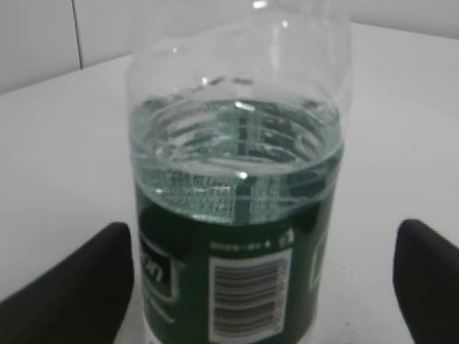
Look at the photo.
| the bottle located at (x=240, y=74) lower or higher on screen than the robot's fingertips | higher |
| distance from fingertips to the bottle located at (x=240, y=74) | 12 inches |
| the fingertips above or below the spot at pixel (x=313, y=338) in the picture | above |
